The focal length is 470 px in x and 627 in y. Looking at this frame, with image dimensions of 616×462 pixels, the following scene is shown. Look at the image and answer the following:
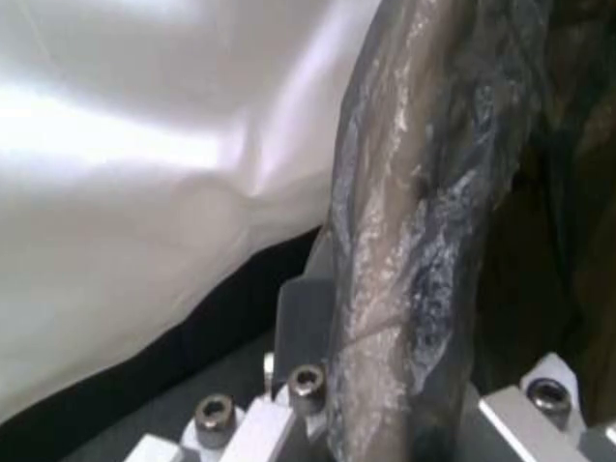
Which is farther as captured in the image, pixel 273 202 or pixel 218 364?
pixel 218 364

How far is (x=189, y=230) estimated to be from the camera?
0.795 feet

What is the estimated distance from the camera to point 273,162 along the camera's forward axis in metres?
0.25

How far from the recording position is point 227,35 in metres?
0.21

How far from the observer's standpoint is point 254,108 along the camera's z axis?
23.1 cm

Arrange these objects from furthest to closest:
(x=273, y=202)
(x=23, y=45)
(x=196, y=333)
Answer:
(x=196, y=333) → (x=273, y=202) → (x=23, y=45)

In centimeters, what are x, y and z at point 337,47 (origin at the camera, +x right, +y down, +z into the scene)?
(1.5, -6.9, 24.1)

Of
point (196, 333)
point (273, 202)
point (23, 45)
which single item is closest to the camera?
point (23, 45)

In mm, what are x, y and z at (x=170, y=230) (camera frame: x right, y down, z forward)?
(-68, 0, 234)

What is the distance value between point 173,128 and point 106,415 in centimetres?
26.1

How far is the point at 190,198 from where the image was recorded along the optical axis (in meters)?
0.23

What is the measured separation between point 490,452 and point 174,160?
16.9 centimetres

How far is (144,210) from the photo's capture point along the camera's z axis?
217 millimetres

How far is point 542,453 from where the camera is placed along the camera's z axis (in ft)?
0.25

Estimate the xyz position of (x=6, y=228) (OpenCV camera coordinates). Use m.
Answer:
(-0.118, -0.001, 0.182)

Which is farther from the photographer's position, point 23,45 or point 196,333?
point 196,333

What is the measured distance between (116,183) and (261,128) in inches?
2.86

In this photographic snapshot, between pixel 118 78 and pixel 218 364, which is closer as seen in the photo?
pixel 118 78

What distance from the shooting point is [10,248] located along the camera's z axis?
0.19 metres

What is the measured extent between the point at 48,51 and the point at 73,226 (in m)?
0.06

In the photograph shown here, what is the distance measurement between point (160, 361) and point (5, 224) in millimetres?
231

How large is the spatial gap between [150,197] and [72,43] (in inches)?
2.34

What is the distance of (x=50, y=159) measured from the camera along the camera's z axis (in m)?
0.18
